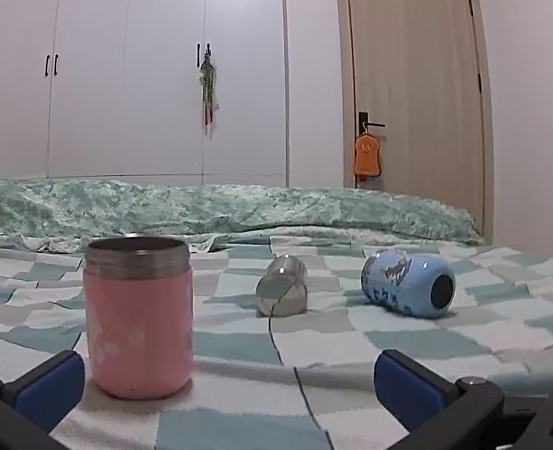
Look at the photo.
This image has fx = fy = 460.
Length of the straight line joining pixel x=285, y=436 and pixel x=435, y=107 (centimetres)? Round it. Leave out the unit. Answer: 255
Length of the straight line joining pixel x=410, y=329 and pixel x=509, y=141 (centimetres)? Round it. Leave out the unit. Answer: 234
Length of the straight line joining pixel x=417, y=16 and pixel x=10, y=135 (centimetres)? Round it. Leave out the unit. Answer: 249
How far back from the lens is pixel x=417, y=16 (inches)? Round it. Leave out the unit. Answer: 96
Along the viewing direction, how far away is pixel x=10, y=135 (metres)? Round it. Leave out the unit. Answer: 2.26
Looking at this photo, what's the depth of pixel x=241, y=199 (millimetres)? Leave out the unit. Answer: 1257
